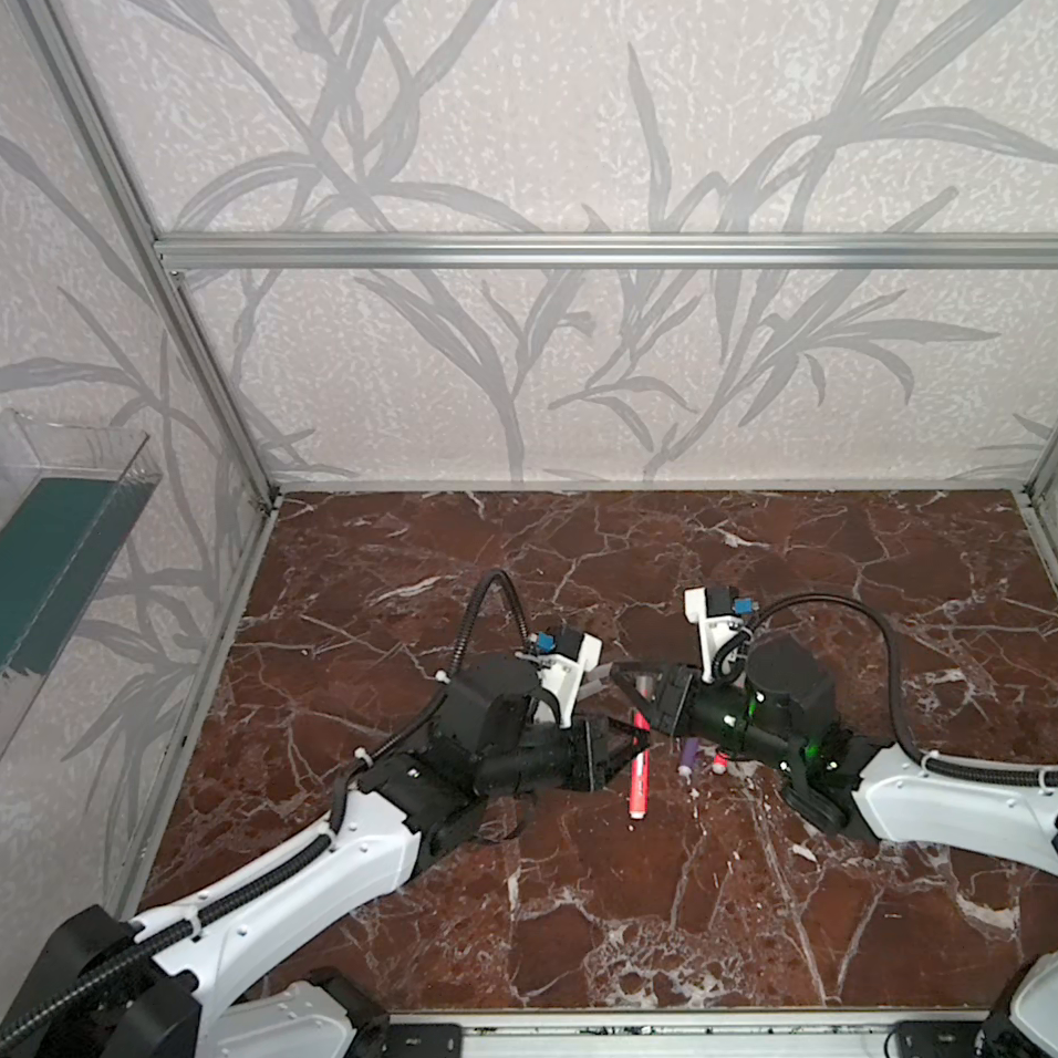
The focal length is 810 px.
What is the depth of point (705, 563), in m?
1.153
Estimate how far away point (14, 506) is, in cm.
76.8
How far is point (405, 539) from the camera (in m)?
1.180
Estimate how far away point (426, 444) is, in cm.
122.3
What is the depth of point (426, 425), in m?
1.196
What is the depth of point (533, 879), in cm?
87.2
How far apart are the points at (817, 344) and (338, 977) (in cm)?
91.3
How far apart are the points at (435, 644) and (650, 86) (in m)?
0.695
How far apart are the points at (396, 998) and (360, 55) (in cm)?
94.1
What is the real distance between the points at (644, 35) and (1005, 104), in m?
0.390
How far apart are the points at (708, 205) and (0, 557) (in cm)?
80.8
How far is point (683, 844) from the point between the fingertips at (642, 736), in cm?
17.5
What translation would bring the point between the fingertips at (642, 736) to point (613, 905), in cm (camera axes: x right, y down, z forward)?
-2.8, 18.9, 5.4
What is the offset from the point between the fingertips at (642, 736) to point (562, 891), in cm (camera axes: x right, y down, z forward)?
-8.2, 17.8, 6.5
